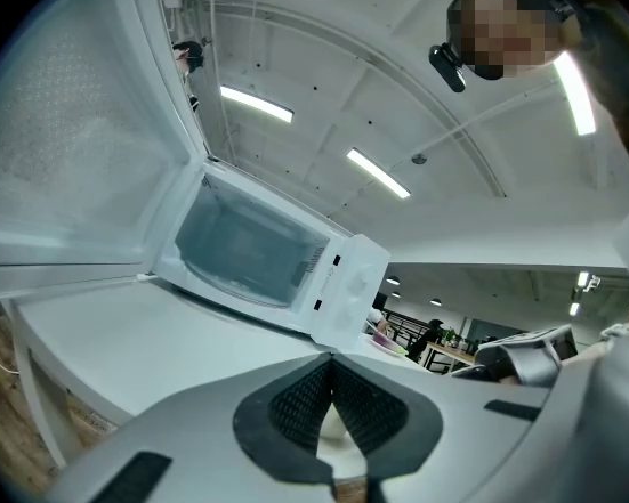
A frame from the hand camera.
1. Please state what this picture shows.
The picture shows a wide-angle view past a gripper's dark, textured jaws toward a white microwave with its door open on a white table.
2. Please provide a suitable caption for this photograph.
An open white microwave seen from a gripper-mounted camera in a bright indoor space.
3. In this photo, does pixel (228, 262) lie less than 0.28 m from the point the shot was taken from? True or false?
false
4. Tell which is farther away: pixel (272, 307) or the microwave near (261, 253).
microwave near (261, 253)
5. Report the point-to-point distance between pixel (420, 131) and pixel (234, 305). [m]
3.38
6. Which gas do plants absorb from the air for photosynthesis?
Plants absorb carbon dioxide for photosynthesis.
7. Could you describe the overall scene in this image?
A white microwave stands open on a white table, with a gripper's dark jaws in the foreground. The surrounding room has a white ceiling with bright strip lights, and tables are visible in the background. The wide-angle lens makes the view appear tilted and curved.
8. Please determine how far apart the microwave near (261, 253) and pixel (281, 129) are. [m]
4.17
